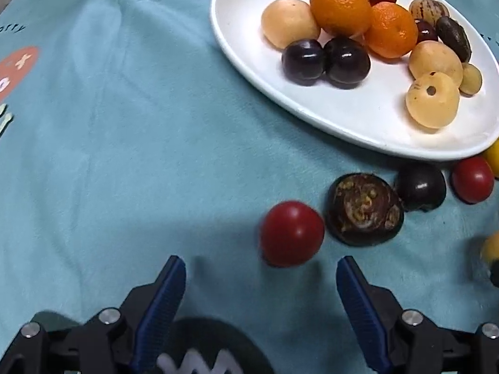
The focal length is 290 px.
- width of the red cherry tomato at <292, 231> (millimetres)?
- about 30 millimetres
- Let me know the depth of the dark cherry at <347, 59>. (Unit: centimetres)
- about 16.3 centimetres
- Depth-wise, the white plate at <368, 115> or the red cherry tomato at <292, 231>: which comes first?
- the red cherry tomato
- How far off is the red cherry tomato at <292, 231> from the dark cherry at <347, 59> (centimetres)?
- about 11.3 centimetres
